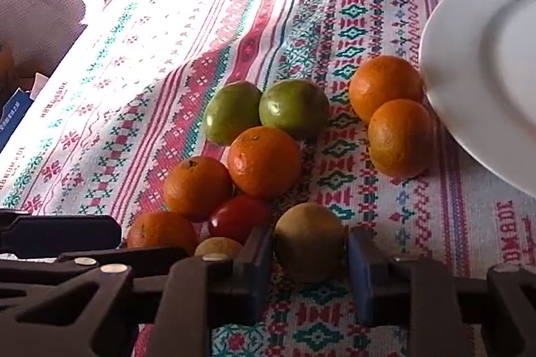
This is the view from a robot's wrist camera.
Looking from the camera, where would a wedge on the brown round fruit at x=311, y=236 stop it from drifting sideways into the brownish round fruit at x=400, y=127, left or right?
Right.
If x increases rightward in the image, is the image x of the brownish round fruit at x=400, y=127 minus the image x of the brown round fruit at x=311, y=236 negative or positive?
Positive.
Seen through the back of a slide of this image, which side holds the white plate at x=497, y=29, left or right?
Left.
Working up from the photo's lower edge, would the brown round fruit at x=311, y=236 be met sooner than the brownish round fruit at x=400, y=127?
Yes.
If this photo were flipped horizontally, which side would the white plate at x=497, y=29 be on, left or right?
Left.
